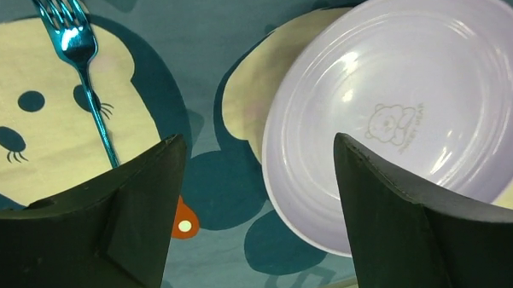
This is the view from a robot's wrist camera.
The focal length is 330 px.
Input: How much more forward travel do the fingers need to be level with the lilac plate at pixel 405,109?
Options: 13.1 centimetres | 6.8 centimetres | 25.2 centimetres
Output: 6.8 centimetres
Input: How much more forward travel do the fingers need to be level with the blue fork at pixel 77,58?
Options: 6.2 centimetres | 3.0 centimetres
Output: 6.2 centimetres
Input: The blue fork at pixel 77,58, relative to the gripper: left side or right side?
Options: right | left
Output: left
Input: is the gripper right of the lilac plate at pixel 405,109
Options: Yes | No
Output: No
